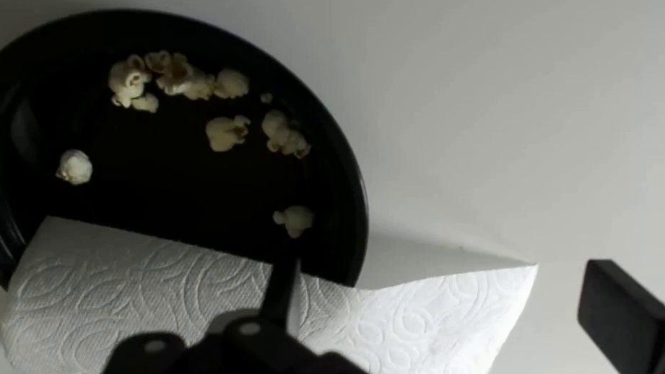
The spot at pixel (x=349, y=73) appears at a camera distance of 25.0 cm.
The camera is separated from the white paper towel at (x=110, y=294) by 24.6 cm.
The round black bowl at (x=182, y=188) and the white paper towel at (x=110, y=294) are 6.4 cm apart.
Seen from the camera, the spot at pixel (x=599, y=148) lies at a depth of 26.1 cm.
